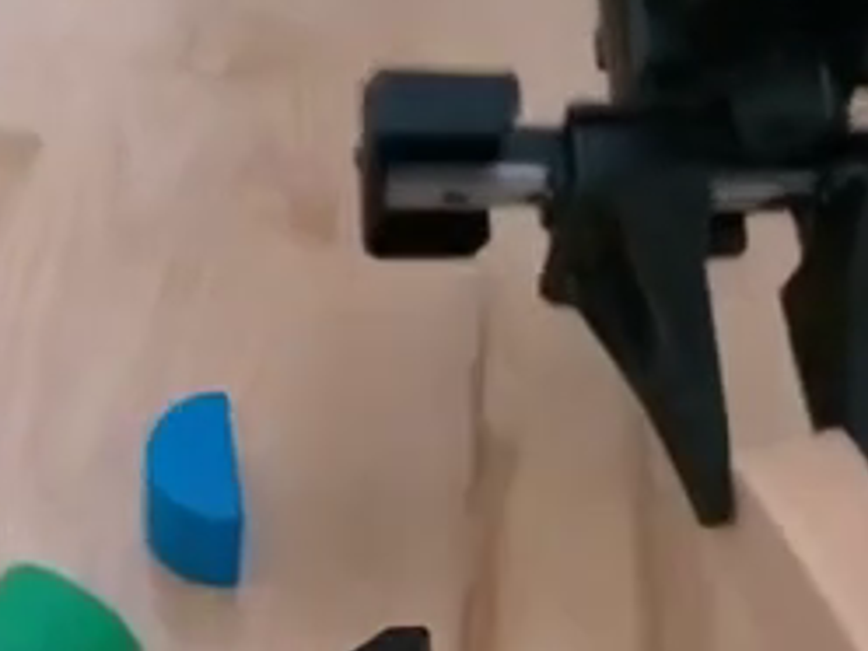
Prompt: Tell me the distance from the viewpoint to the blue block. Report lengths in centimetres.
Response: Around 25.5 cm.

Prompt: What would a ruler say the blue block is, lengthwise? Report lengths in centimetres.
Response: Around 4.3 cm.

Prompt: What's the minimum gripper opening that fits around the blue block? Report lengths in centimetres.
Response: Around 2.1 cm.

